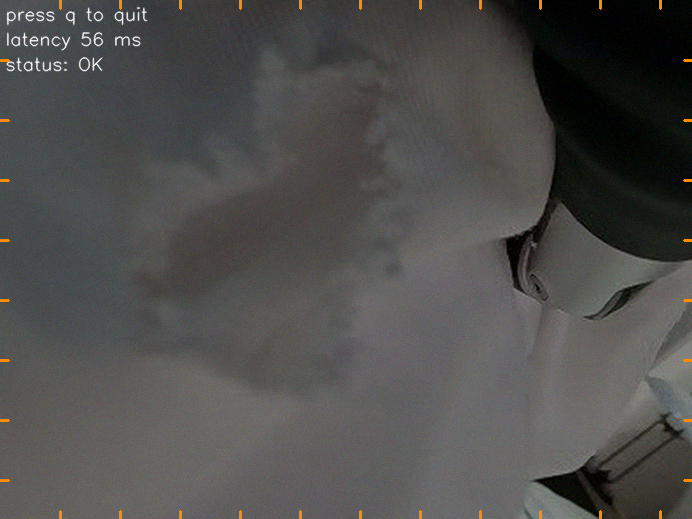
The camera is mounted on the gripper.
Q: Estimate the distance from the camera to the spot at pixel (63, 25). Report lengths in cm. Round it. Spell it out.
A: Eight centimetres.
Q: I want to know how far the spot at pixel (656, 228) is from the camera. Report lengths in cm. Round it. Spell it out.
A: Seven centimetres.
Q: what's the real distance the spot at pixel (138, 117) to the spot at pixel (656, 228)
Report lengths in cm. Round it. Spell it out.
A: Eight centimetres.
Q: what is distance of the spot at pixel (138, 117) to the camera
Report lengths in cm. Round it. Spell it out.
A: Eight centimetres.
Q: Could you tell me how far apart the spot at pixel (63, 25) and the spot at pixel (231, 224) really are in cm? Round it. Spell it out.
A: Four centimetres.
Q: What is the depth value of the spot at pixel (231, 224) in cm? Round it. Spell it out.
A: Nine centimetres.
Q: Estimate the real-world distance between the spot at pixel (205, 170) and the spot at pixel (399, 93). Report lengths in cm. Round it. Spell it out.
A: Three centimetres.
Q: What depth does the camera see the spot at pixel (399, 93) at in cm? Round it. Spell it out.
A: Eight centimetres.
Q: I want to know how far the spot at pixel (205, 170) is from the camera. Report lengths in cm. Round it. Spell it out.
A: Eight centimetres.
